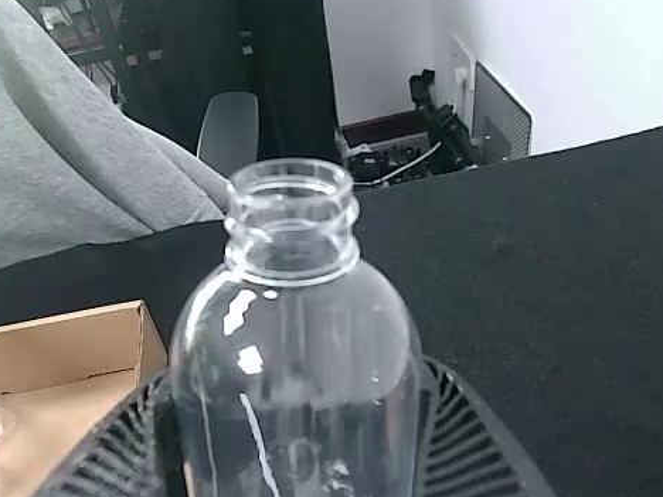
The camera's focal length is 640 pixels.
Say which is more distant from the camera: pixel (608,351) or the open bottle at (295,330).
The farther one is pixel (608,351).
